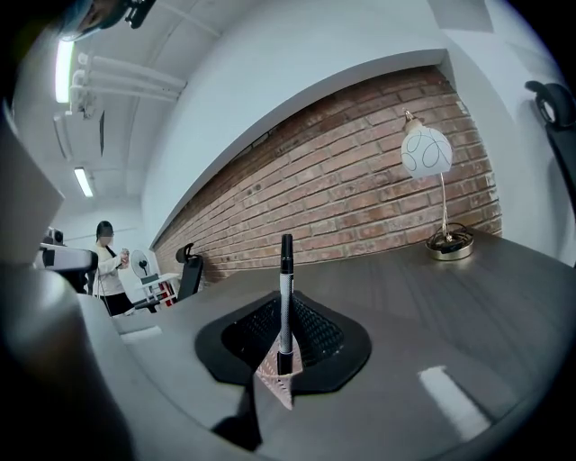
* **closer to camera (pixel [232, 166] vs pixel [364, 160]):** pixel [364, 160]
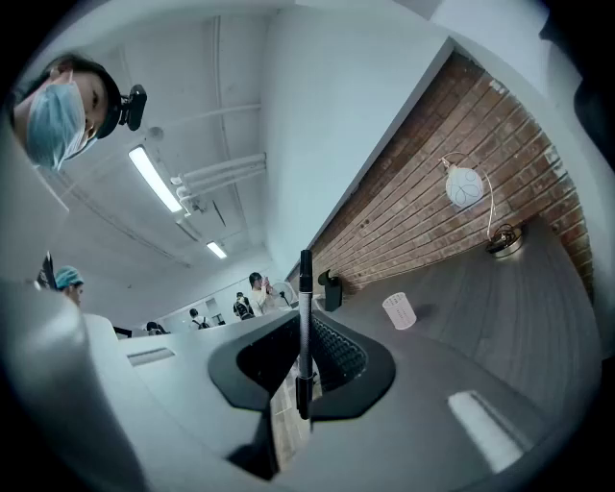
* **closer to camera (pixel [427, 260] vs pixel [180, 178]):** pixel [427, 260]
